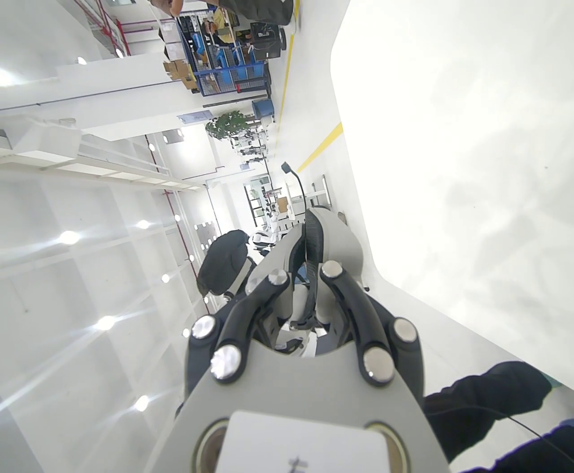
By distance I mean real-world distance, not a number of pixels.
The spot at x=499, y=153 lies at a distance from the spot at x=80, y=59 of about 730 cm.
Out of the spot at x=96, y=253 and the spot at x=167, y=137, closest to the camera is the spot at x=96, y=253.
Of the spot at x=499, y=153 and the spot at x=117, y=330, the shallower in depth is the spot at x=499, y=153.
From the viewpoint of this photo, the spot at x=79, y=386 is 300 cm away.
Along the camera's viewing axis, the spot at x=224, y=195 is 664 cm out.
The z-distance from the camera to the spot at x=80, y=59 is 426 cm.
